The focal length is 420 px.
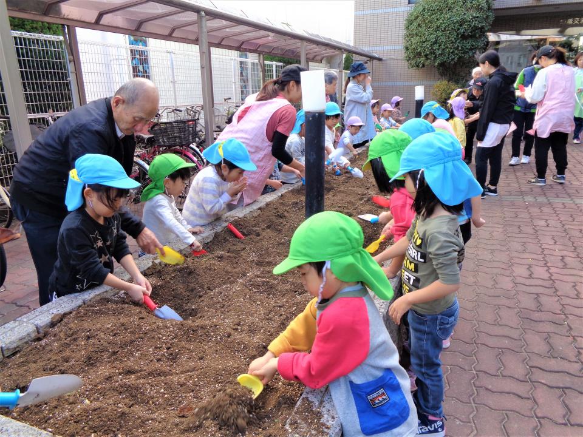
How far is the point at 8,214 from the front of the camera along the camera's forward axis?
5.23 m

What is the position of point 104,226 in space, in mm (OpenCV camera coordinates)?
(-1087, 44, 2428)

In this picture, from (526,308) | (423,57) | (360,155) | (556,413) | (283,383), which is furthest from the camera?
(423,57)

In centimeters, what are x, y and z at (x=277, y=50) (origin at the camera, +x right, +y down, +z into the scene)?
(-35, -419, 1041)

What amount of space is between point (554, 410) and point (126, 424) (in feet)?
7.46

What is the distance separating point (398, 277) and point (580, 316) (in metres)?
1.72

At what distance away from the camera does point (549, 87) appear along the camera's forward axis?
21.6 ft

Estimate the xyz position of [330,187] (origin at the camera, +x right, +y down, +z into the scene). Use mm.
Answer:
(534, -433, 5793)

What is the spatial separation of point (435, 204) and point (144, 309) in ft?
5.73

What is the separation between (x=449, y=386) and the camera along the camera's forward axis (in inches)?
102

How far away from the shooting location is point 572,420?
2.28 meters

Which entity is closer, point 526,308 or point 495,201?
point 526,308

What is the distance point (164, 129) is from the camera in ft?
21.1

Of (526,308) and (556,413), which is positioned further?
(526,308)

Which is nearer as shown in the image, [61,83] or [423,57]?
[61,83]

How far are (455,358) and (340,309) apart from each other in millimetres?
1845

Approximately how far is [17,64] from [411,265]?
313cm

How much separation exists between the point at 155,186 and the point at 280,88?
158 centimetres

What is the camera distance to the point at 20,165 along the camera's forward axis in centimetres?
253

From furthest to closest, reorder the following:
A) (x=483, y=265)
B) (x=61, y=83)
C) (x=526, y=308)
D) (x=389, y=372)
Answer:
(x=61, y=83) → (x=483, y=265) → (x=526, y=308) → (x=389, y=372)

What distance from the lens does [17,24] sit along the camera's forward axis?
9.66m

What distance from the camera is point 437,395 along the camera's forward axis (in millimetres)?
2117

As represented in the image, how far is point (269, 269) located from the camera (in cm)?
318
